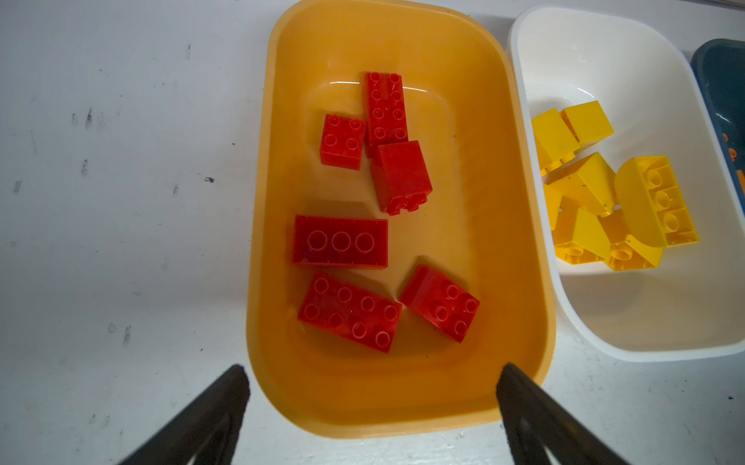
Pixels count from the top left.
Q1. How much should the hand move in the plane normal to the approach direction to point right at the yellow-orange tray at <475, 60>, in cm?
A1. The alignment correction needed for the yellow-orange tray at <475, 60> in the gripper's frame is 8 cm right and 10 cm up.

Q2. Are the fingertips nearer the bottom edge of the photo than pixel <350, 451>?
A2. No.

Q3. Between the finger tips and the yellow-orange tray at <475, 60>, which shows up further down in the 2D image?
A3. The finger tips are further down in the 2D image.

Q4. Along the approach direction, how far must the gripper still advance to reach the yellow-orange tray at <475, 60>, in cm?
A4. The yellow-orange tray at <475, 60>: 17 cm.

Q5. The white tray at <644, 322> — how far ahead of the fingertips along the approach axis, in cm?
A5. It's 9 cm.

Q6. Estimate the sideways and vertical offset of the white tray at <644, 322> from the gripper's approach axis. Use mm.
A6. Aligning the claw with the white tray at <644, 322> in gripper coordinates takes 212 mm right and 64 mm down.

